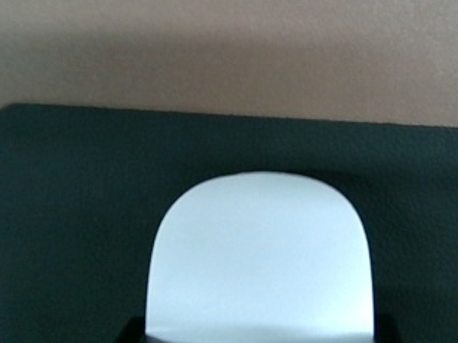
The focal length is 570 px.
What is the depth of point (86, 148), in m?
0.165
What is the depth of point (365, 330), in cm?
14.2
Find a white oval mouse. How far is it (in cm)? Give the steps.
Pixel: (259, 307)
Endpoints: (146, 321), (372, 321)
Span in the image = 372 - 146 = 226 px
Real span ≈ 5.8 cm
Depth = focal length * real span / span in the image = 570 * 5.8 / 226 = 14.6 cm
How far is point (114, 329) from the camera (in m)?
0.176
